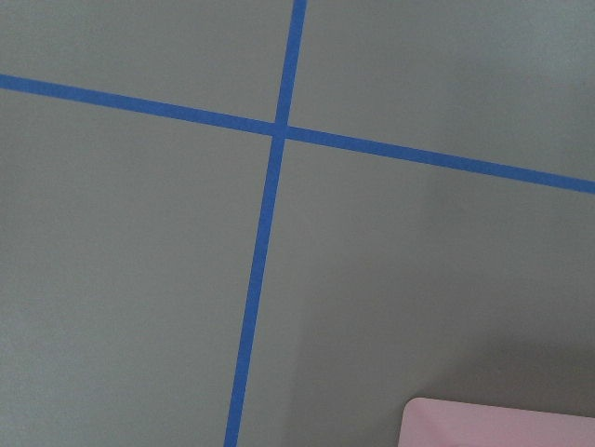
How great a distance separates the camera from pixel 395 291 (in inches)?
13.50

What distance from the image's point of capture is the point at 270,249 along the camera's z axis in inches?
13.13

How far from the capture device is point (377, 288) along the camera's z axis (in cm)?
34.2

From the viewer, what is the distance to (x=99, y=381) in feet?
1.071

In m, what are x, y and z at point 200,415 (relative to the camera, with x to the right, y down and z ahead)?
(-0.075, 0.146, 0.334)

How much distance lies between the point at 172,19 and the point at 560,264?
36.0cm

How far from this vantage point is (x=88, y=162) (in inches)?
12.58

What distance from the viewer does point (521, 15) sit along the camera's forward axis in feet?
1.119

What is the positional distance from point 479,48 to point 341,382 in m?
0.284

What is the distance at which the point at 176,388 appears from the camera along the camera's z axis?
332 millimetres

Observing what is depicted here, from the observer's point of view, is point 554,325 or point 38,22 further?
point 554,325

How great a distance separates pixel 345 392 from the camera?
13.49 inches

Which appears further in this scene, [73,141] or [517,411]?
[517,411]

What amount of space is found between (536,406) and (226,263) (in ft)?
0.921

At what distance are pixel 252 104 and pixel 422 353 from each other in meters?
0.236

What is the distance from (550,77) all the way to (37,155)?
15.76 inches

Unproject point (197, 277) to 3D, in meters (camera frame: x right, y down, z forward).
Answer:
(-0.076, 0.040, 0.330)

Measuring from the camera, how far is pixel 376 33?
0.333 m

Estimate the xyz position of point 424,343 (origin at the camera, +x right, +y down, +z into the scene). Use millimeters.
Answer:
(101, 94, 346)

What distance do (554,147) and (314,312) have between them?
234mm

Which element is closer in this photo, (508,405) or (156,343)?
(156,343)
